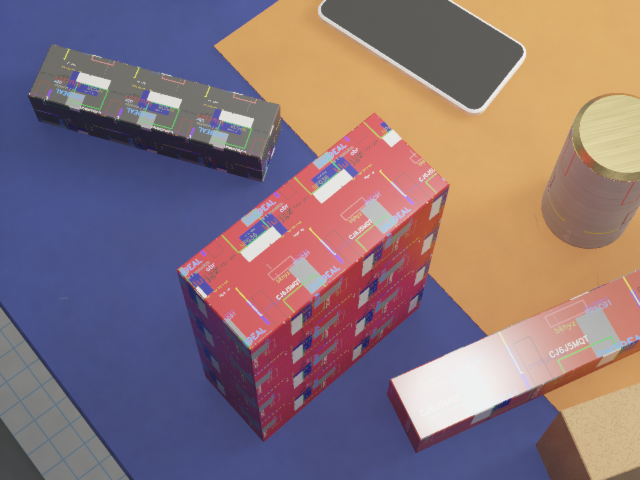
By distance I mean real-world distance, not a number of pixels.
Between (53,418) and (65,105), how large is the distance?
683 millimetres

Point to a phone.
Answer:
(431, 46)

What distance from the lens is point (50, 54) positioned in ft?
2.97

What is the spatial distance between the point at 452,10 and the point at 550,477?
0.38 metres

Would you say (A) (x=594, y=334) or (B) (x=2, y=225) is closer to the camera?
(A) (x=594, y=334)

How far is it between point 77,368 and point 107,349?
2.5cm

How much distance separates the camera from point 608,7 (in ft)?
3.19

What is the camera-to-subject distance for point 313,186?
0.68 metres

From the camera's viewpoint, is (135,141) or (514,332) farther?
(135,141)

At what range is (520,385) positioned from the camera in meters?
0.81

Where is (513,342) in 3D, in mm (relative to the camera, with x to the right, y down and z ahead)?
(132, 70, 819)

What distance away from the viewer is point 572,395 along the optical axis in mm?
845

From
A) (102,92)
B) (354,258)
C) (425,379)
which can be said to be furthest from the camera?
(102,92)

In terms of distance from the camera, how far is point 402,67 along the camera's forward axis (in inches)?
37.00

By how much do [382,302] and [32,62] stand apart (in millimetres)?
367

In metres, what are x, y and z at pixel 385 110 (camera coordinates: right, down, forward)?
(0.051, -0.101, 0.934)

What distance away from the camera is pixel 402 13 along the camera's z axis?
959mm

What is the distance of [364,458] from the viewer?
0.83 meters
